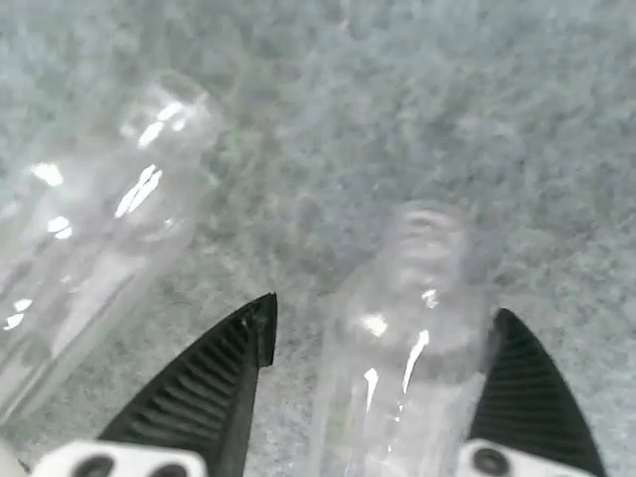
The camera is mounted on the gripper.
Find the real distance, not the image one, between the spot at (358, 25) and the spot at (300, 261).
The distance of the spot at (358, 25) from the spot at (300, 261) is about 69 mm.
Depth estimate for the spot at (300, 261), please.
The spot at (300, 261) has a depth from the camera of 143 mm.
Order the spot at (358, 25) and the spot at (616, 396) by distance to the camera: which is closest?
Between the spot at (358, 25) and the spot at (616, 396), the lens is nearest to the spot at (358, 25).
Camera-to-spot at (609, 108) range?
The spot at (609, 108) lies at roughly 116 mm from the camera.
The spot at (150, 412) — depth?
The spot at (150, 412) is at a depth of 86 mm.
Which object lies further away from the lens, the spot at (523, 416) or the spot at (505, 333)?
In terms of distance to the camera, between the spot at (523, 416) and the spot at (505, 333) the larger belongs to the spot at (505, 333).
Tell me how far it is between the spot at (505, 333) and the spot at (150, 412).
Between the spot at (505, 333) and the spot at (150, 412), the distance is 82 mm.
